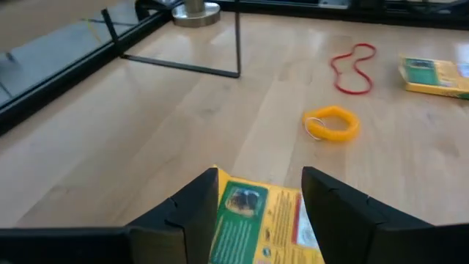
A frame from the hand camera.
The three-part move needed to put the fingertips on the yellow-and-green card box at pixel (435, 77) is 22.2 cm to the right, 2.5 cm up and 18.5 cm forward.
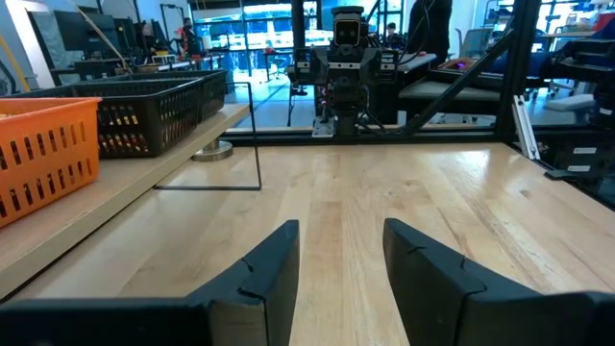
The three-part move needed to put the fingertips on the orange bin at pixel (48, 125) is 16.1 cm to the left, 2.2 cm up and 7.9 cm forward.
